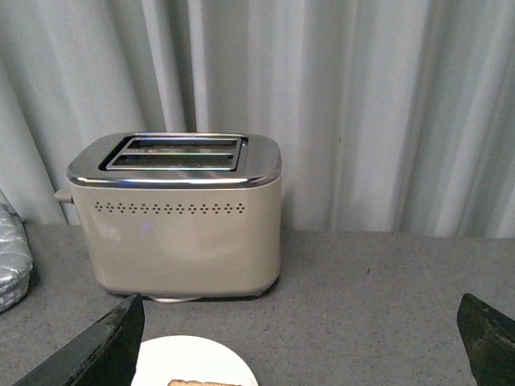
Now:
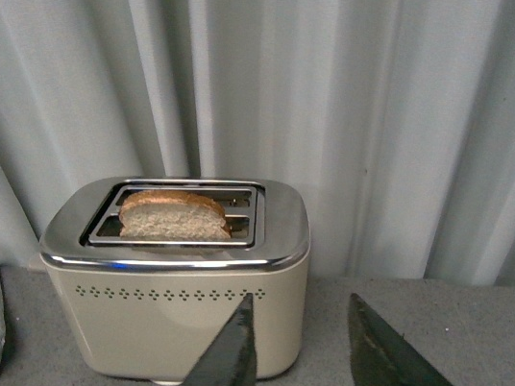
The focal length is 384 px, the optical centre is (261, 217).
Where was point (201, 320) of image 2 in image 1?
[194, 233]
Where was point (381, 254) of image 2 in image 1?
[355, 211]
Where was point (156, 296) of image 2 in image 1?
[158, 210]
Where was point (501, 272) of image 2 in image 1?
[460, 226]
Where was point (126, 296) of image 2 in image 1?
[134, 210]
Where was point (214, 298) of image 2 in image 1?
[204, 211]
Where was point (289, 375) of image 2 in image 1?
[269, 296]
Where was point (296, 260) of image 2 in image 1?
[269, 181]
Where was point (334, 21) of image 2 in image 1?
[303, 2]
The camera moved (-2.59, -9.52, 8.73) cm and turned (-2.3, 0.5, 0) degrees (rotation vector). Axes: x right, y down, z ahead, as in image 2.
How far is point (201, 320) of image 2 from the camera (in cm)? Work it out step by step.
Same point in image 1: (194, 233)
Lens distortion: small
Without the rotation = (194, 233) rotated by (2.3, -0.5, 0) degrees = (191, 218)
Disparity in y = 218 - 320 = -102 px
Pixels from centre = 218 - 217 = 1 px
Depth = (focal length * move down - pixels from centre * move ahead) / disparity = (384 * (-9.52) - 1 * 8.73) / (-102) = (-3655.68 - 8.73) / (-102) = -3664.41 / (-102) = 35.9 cm
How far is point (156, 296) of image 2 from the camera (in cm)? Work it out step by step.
Same point in image 1: (158, 210)
Lens distortion: small
Without the rotation = (158, 210) rotated by (2.3, -0.5, 0) degrees = (154, 195)
Disparity in y = 195 - 296 = -101 px
Pixels from centre = 195 - 217 = -22 px
Depth = (focal length * move down - pixels from centre * move ahead) / disparity = (384 * (-9.52) - (-22) * 8.73) / (-101) = (-3655.68 - (-192.06)) / (-101) = -3463.62 / (-101) = 34.3 cm
